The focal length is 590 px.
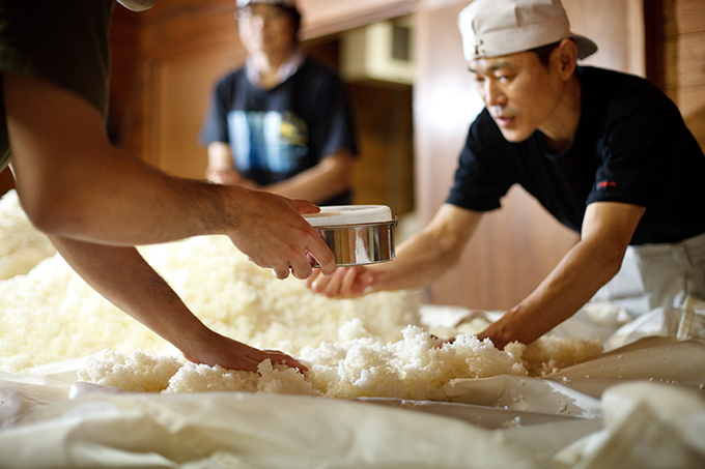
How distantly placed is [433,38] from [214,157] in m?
1.10

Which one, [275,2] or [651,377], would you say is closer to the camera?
[651,377]

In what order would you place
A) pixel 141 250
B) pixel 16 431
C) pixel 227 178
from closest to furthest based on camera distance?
pixel 16 431, pixel 141 250, pixel 227 178

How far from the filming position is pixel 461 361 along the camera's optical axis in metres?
0.91

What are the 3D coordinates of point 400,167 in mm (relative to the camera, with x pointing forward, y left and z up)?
(4703, -382, 534)

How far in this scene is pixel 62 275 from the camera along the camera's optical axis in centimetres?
126

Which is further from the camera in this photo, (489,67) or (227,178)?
(227,178)

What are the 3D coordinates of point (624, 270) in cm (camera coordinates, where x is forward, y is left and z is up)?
(155, -71, -9)

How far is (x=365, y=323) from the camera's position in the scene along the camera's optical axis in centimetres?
132

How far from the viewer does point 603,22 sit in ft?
6.46

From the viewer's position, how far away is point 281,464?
57cm

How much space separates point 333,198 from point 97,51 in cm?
170

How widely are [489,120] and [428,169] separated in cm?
122

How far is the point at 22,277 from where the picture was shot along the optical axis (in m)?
1.31

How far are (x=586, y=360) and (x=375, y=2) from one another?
2.15 m

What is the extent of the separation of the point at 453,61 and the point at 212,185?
1907 mm

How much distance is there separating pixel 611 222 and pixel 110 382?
34.3 inches

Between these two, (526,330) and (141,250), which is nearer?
(526,330)

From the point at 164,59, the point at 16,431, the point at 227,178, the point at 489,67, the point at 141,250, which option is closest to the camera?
the point at 16,431

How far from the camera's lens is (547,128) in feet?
4.18

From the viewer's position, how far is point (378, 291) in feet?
4.42

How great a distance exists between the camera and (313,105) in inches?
96.5

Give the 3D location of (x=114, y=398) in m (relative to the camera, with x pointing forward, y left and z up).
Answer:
(0.63, 0.25, -0.17)
